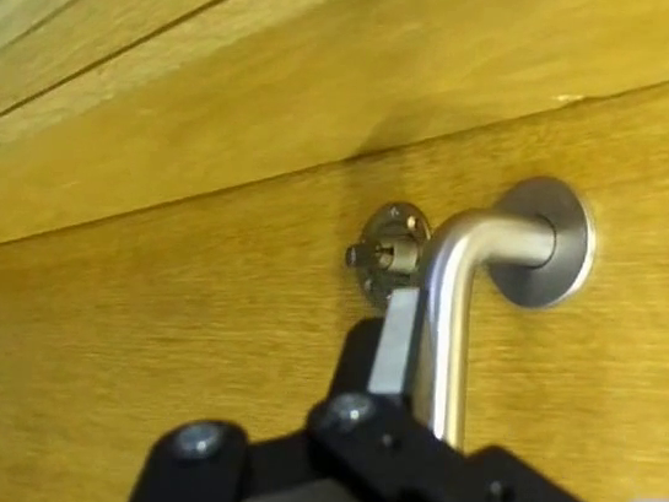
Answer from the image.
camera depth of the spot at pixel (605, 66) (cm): 26
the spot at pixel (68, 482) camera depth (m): 0.65
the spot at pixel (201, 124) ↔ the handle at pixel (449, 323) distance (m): 0.15
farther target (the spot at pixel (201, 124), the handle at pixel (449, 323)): spot at pixel (201, 124)
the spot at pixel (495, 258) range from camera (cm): 29
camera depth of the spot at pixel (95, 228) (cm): 66
